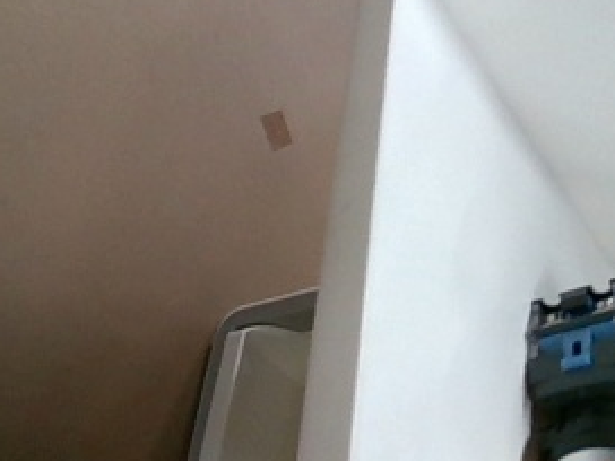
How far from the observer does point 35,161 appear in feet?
1.298

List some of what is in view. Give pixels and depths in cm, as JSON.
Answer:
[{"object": "button", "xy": [598, 430], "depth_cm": 23.0}]

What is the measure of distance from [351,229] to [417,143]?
6.4cm

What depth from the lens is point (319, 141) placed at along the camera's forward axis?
0.634 m

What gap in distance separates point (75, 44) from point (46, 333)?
5.76 inches

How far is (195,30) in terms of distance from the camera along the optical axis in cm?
52.7

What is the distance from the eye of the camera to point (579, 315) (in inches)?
10.32

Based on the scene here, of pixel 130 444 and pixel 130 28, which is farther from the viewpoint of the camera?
pixel 130 28

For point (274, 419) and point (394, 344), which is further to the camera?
point (274, 419)

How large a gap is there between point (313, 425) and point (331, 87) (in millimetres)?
531

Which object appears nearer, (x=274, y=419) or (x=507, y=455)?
(x=507, y=455)

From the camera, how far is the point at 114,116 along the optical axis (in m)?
0.447

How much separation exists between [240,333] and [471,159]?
0.740 ft

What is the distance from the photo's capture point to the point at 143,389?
0.418 m

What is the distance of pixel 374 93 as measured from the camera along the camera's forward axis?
7.97 inches

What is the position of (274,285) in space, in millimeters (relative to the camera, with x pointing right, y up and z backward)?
(-19, -34, -538)

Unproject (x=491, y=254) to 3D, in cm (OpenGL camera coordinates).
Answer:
(5.6, -0.7, -26.0)

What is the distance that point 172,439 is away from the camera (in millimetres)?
429
